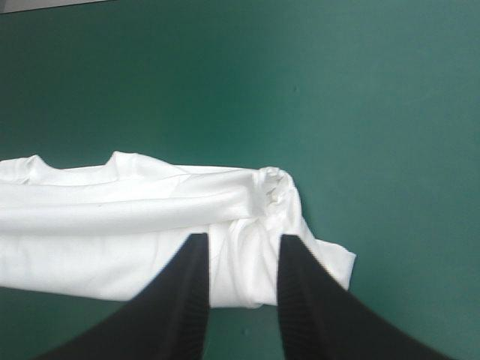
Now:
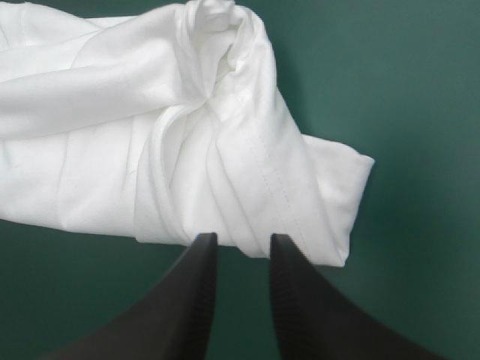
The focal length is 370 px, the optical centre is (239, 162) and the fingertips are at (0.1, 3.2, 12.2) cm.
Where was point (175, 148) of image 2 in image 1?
[240, 244]
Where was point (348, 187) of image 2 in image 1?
[343, 270]
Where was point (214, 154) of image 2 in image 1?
[266, 248]
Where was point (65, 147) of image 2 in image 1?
[157, 242]
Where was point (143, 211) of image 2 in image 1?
[221, 283]
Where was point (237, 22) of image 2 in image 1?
[280, 178]
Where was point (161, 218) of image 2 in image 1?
[235, 287]
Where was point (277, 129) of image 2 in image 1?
[303, 235]
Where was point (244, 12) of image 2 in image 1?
[283, 173]
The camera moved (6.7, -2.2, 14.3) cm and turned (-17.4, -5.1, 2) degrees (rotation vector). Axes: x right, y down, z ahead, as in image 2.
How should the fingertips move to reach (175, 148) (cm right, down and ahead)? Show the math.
Same point in image 1: (240, 244)
Lens distortion: small
With the camera's turn undone = (240, 244) rotated by (17.4, 5.1, -2) degrees = (274, 130)
Shift in x = 274 - 175 = 99 px
Pixels from centre = 274 - 239 = 35 px
Depth = (focal length * move right - pixels from centre * move ahead) / shift = (370 * 6.7 - 35 * 14.3) / 99 = (2479 - 500.5) / 99 = 1978.5 / 99 = 20.0 cm
Right of the camera = (x - centre x) * depth / focal length = (175 - 239) * 20.0 / 370 = -3.5 cm
Down from the camera = (y - centre y) * depth / focal length = (148 - 162) * 20.0 / 370 = -0.8 cm
From the fingertips = (right, down, depth) - fingertips = (-3.5, -0.8, 20.0) - (0.1, 3.2, 12.2) = (-3.6, -4.0, 7.8) cm
Between the fingers? no
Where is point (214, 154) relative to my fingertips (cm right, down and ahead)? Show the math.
Same point in image 1: (266, 248)
Lens distortion: small
With the camera's turn undone = (266, 248) rotated by (17.4, 5.1, -2) degrees = (300, 133)
Shift in x = 300 - 214 = 86 px
Pixels from centre = 300 - 239 = 61 px
Depth = (focal length * move right - pixels from centre * move ahead) / shift = (370 * 6.7 - 61 * 14.3) / 86 = (2479 - 872.3) / 86 = 1606.7 / 86 = 18.7 cm
Right of the camera = (x - centre x) * depth / focal length = (214 - 239) * 18.7 / 370 = -1.3 cm
Down from the camera = (y - centre y) * depth / focal length = (154 - 162) * 18.7 / 370 = -0.4 cm
From the fingertips = (right, down, depth) - fingertips = (-1.3, -0.4, 18.7) - (0.1, 3.2, 12.2) = (-1.4, -3.6, 6.5) cm
Between the fingers? no
